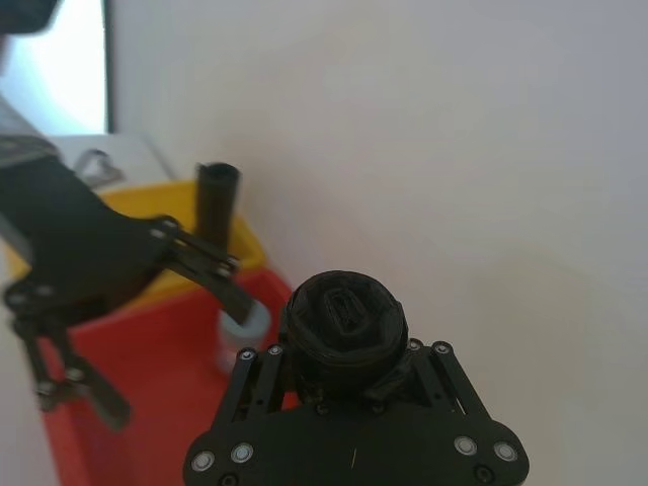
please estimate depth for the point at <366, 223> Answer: 346 mm.
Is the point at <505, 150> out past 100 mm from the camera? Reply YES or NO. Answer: YES.
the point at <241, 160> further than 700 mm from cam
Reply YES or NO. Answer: NO.
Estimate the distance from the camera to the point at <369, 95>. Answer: 317 mm.
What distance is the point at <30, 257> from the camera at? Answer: 183 mm.
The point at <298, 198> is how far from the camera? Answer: 420 mm.
